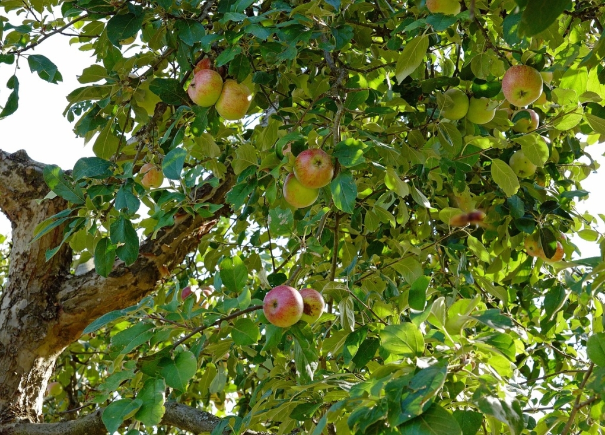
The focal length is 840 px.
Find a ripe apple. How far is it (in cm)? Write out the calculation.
Location: (522, 85)
Edges: (519, 64), (524, 105)
Span in pixels = sqrt((524 - 519)^2 + (105 - 64)^2) = 41 px
Physical span: about 7.2 cm
Depth = focal length * physical span / span in pixels = 840 * 7.2 / 41 = 147.5 cm
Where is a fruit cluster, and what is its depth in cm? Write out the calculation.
Location: (219, 92)
Edges: (193, 75), (247, 111)
Span in pixels = sqrt((247 - 193)^2 + (111 - 75)^2) = 65 px
Physical span: about 11.6 cm
Depth = focal length * physical span / span in pixels = 840 * 11.6 / 65 = 149.9 cm
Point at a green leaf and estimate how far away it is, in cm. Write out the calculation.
Location: (411, 57)
Edges: (397, 81), (425, 35)
Span in pixels = sqrt((425 - 397)^2 + (81 - 35)^2) = 54 px
Physical span: about 8.9 cm
Depth = focal length * physical span / span in pixels = 840 * 8.9 / 54 = 138.4 cm
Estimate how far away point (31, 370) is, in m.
1.909
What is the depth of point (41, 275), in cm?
196.4
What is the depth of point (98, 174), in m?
1.399
